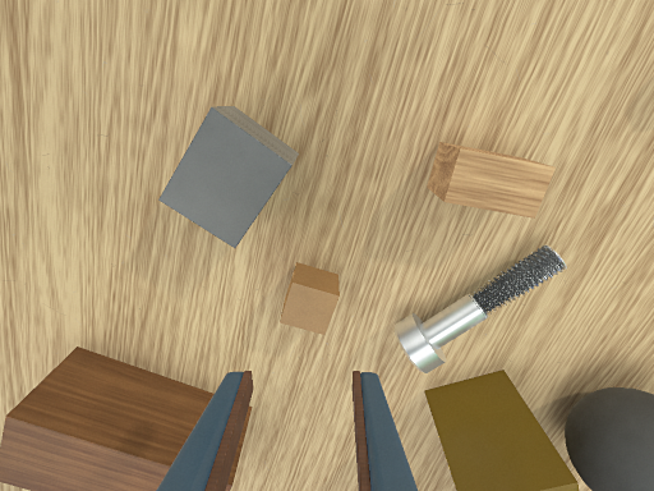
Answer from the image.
Is distance camera to the ball at <613, 439> smaller than 0.1 m? (Y/N)
N.

Distance, the ball at <613, 439> to the bolt at <473, 308>? In m, please.
0.101

how far away is the bolt at <473, 308> from the camera in this shot
In m, please.
0.184

Need depth of the spot at pixel <351, 14> from the camera. In m, please.
0.155

From where this photo was taken, how far away is the spot at pixel <477, 119>? In m, please.
0.170

What is the distance between the camera and the block at <311, 298>? In m, please.
0.179

What's the depth to the spot at pixel <417, 446>? In m, please.
0.249

